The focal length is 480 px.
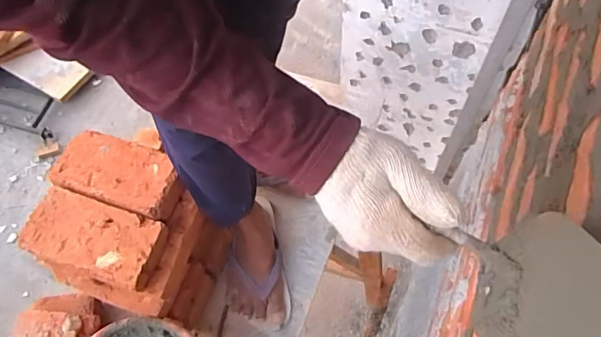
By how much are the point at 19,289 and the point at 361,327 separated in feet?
5.010

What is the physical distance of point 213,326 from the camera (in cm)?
85.9

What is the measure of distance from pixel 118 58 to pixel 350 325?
1.855 metres

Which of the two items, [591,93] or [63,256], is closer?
[591,93]

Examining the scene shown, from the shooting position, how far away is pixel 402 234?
327 mm

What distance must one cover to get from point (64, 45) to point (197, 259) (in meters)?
0.571

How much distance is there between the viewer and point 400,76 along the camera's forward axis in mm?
1319

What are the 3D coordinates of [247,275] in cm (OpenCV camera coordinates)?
(-9.2, 18.5, 82.8)

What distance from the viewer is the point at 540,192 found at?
0.465 meters

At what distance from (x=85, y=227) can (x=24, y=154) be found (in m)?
2.095

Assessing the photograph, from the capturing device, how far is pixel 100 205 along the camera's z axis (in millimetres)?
692

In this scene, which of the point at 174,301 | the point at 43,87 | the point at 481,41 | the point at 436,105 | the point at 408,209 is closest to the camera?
the point at 408,209

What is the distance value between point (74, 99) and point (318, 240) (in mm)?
2114

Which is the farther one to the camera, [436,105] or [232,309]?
[436,105]

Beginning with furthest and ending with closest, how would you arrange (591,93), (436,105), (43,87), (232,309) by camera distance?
1. (43,87)
2. (436,105)
3. (232,309)
4. (591,93)

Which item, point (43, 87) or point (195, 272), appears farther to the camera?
point (43, 87)

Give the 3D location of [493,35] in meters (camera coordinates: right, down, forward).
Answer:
(0.429, -0.297, 1.069)

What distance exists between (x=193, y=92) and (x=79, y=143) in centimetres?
49.1

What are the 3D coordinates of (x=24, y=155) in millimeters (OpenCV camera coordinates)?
(-1406, -68, 2453)

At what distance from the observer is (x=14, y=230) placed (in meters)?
2.294

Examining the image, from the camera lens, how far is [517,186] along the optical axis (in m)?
0.574

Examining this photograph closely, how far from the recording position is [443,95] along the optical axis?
1.317 metres

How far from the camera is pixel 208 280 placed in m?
0.856
